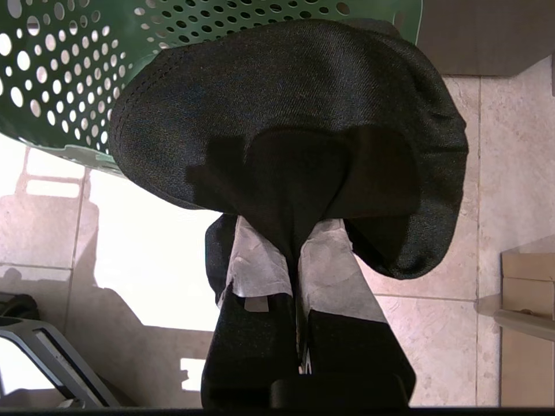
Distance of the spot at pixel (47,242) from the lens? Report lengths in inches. 22.4 in.
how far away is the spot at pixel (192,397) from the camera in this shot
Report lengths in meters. 0.565 m.
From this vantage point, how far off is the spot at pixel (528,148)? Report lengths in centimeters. 69.1 cm.
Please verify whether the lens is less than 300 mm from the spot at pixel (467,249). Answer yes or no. No.
